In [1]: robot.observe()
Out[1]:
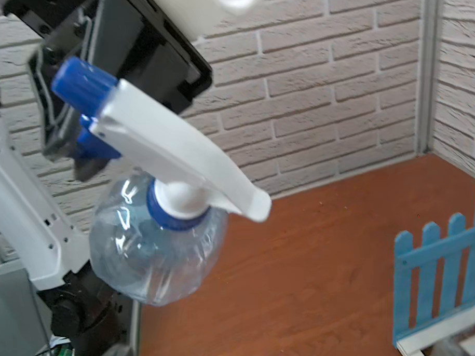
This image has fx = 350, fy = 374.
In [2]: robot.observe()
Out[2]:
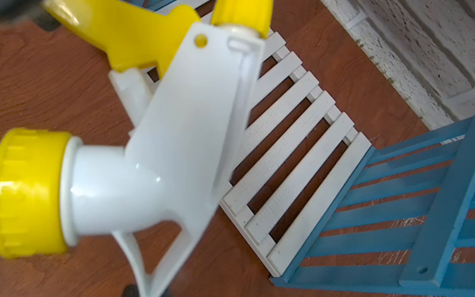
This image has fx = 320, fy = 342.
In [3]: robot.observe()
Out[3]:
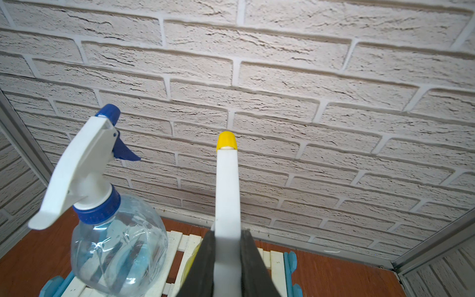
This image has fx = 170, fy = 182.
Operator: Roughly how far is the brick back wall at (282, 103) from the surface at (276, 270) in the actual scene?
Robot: Estimated: 25.6 cm.
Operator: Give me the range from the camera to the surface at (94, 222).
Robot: It's roughly 14.8 cm from the lens.
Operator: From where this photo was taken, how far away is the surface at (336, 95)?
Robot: Around 29.5 cm.
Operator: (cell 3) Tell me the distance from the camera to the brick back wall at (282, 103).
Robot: It's 31.8 cm away.
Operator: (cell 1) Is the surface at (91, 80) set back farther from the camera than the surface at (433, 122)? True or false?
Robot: false
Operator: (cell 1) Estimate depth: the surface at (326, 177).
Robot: Roughly 89.5 cm.
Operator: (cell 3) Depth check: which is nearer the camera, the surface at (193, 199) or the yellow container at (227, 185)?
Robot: The yellow container at (227, 185), it seems.
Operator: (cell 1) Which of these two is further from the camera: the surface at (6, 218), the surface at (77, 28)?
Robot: Probably the surface at (6, 218).
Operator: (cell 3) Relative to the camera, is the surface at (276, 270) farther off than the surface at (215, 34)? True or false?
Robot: false
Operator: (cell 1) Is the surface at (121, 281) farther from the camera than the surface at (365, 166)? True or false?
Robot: false
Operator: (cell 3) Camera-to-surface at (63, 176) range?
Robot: Roughly 11.8 cm.
